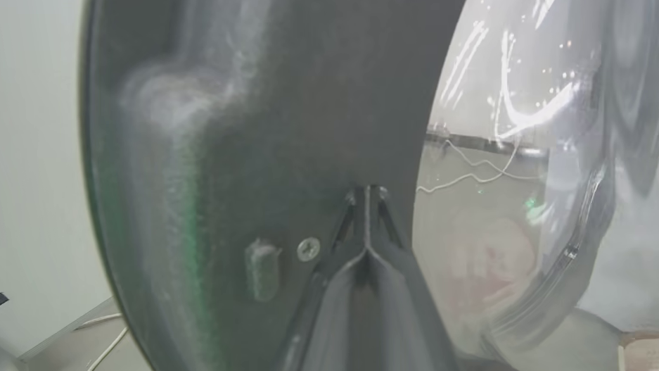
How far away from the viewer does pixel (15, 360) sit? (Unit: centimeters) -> 69.3 centimeters
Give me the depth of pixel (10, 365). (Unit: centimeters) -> 67.4 centimeters
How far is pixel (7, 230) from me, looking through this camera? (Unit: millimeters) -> 692 millimeters
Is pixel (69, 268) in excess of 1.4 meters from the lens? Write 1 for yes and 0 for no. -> 0
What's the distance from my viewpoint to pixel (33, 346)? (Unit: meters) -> 0.780 meters
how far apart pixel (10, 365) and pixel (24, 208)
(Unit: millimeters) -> 287 millimeters
